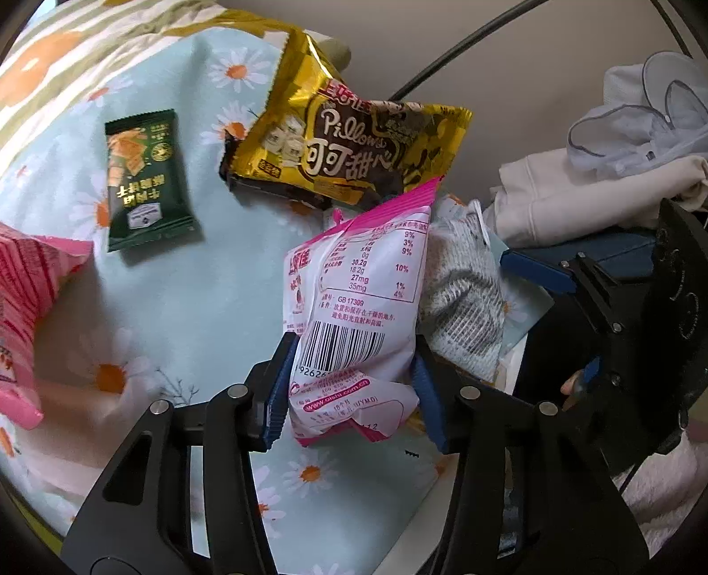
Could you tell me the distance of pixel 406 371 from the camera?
0.104m

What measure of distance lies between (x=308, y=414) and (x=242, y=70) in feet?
0.853

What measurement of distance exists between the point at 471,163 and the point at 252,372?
725mm

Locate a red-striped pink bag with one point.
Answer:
(25, 306)

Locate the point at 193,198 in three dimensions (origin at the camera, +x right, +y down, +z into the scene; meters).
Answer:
(-0.101, -0.055, 0.144)

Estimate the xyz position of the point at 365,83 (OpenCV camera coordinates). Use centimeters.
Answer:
(2.9, -49.7, 53.5)

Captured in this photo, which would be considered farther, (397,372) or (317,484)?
(317,484)

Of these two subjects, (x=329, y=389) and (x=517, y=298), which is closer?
(x=329, y=389)

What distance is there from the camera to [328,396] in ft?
0.312

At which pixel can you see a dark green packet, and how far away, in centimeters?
[145, 181], 11.8 centimeters

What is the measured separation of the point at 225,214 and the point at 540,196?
42.6cm

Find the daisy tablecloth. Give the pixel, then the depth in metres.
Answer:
(177,288), 0.133 metres

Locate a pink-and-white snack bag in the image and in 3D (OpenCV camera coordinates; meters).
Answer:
(359, 310), at (0.002, 0.008, 0.093)

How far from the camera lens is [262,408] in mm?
74

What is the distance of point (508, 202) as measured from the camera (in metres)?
0.394

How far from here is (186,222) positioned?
0.134 metres

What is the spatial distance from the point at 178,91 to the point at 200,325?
18.1cm

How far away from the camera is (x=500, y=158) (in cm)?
56.6

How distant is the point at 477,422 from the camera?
0.064 meters

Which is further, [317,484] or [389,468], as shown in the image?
[389,468]

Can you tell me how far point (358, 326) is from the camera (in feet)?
0.306
